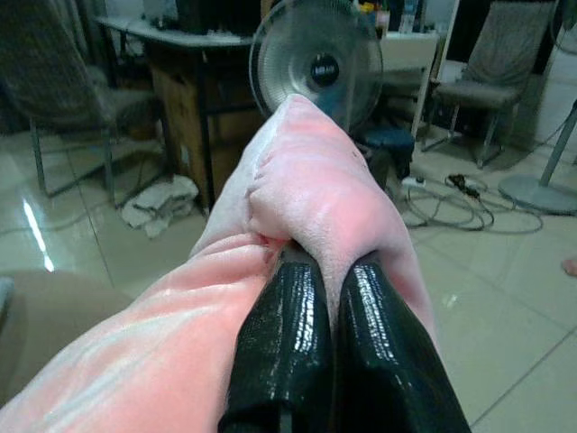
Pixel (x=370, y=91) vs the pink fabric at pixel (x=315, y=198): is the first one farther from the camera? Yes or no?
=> Yes.
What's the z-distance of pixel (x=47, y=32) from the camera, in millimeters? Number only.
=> 1139
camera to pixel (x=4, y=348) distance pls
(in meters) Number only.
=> 0.509
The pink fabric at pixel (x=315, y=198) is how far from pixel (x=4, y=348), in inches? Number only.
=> 24.2
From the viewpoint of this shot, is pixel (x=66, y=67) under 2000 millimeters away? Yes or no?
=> Yes.
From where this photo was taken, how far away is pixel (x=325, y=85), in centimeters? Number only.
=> 111.6
